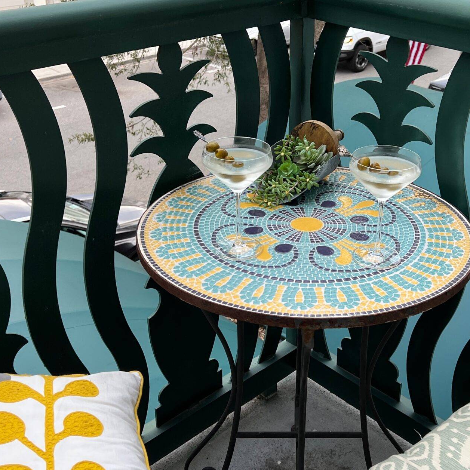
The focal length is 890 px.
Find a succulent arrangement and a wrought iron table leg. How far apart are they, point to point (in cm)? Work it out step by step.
Succulent arrangement: at (291, 172), depth ≈ 159.3 cm
Wrought iron table leg: at (230, 408), depth ≈ 176.3 cm
Offset across the image ≈ 47.2 cm
Depth offset = 176.3 − 159.3 = 17.0 cm
Total distance = √(offset across the image² + depth offset²) = √(47.2² + 17.0²) = 50.2 cm
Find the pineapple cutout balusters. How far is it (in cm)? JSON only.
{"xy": [173, 175], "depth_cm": 165.1}
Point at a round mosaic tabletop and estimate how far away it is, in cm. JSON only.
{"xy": [308, 254], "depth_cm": 145.5}
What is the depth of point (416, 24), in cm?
153.9
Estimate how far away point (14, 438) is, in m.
1.208
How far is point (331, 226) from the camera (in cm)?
153.7
